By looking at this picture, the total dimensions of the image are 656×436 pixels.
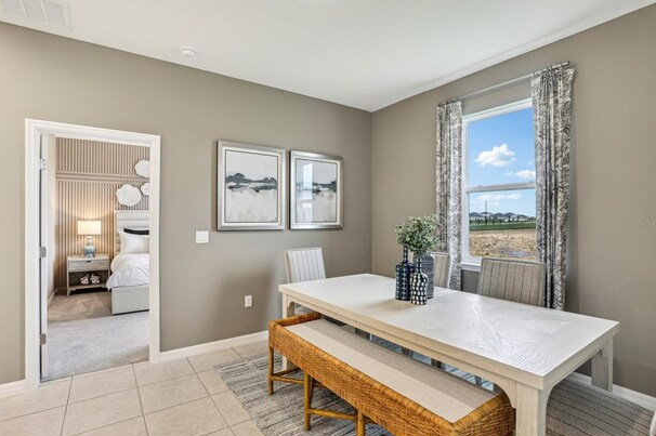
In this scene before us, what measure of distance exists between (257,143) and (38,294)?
228cm

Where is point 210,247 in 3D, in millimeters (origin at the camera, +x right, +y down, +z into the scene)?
(-1174, 293, 3235)

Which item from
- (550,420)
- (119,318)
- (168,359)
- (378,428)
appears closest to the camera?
(550,420)

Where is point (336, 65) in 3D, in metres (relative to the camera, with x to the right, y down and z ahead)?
(0.08, -1.46, 3.12)

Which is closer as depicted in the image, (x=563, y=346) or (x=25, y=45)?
(x=563, y=346)

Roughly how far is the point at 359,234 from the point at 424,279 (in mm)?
2299

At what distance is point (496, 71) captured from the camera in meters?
3.06

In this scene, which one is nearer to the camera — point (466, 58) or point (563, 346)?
point (563, 346)

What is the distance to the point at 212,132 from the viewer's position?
325 centimetres

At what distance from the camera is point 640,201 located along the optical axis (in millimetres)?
2245

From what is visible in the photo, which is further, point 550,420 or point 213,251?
point 213,251

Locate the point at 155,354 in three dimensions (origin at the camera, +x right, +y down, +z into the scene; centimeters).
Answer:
(-156, 123, 291)

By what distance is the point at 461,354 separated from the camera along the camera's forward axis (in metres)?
1.36

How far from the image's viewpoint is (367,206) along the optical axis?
4.44 metres

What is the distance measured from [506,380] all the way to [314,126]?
3332 mm

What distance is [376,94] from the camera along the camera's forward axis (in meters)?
3.86

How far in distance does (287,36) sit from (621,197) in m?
2.76

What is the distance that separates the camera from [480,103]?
322 cm

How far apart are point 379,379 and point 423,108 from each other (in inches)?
121

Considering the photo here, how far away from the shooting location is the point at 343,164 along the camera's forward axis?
4.21 meters

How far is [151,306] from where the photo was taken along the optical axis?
2.92 meters

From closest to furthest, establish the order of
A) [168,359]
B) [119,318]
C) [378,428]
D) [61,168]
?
[378,428] < [168,359] < [119,318] < [61,168]

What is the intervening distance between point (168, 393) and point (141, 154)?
537 cm
